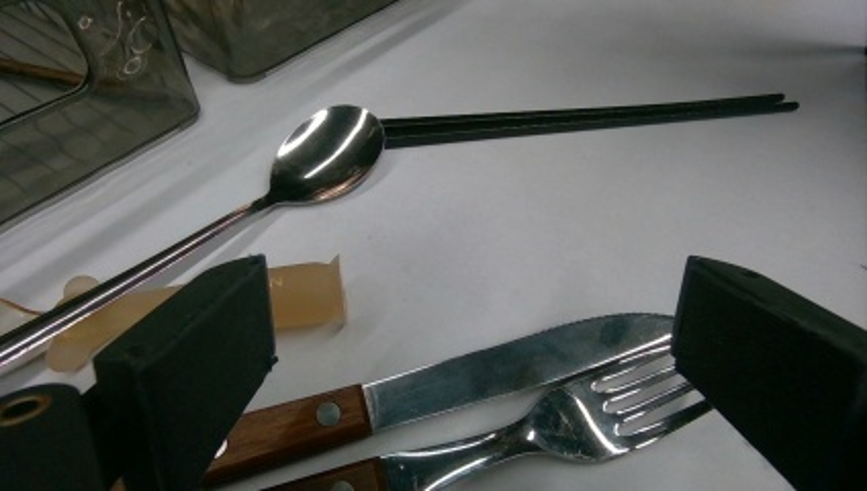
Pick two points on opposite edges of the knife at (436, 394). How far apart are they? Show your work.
Real size ≈ 1.3 cm
Edges: (428, 366), (441, 411)
Apparent size = √((441 - 428)² + (411 - 366)²) = 47 px
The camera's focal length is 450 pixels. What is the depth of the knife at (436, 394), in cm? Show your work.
Depth = focal length · real size / apparent size = 450 · 1.3 / 47 = 12.4 cm
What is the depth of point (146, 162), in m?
0.171
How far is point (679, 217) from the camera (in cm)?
18.0
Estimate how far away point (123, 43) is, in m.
0.149
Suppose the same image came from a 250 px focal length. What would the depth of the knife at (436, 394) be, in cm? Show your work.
Depth = focal length · real size / apparent size = 250 · 1.3 / 47 = 6.9 cm
